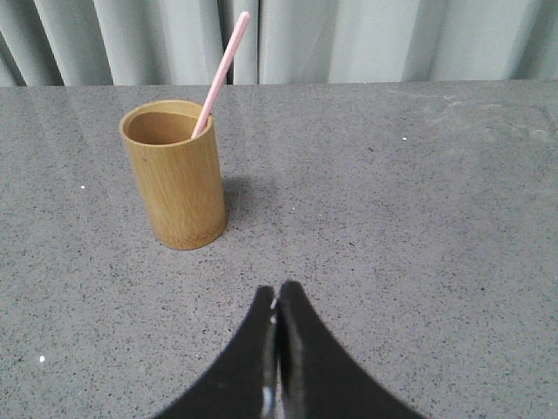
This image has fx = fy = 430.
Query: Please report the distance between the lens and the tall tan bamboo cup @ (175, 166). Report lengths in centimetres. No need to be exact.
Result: From where the picture was taken, the tall tan bamboo cup @ (175, 166) is about 36 centimetres away.
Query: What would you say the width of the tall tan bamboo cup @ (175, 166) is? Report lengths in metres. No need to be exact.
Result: Measured across, the tall tan bamboo cup @ (175, 166) comes to 0.08 metres.
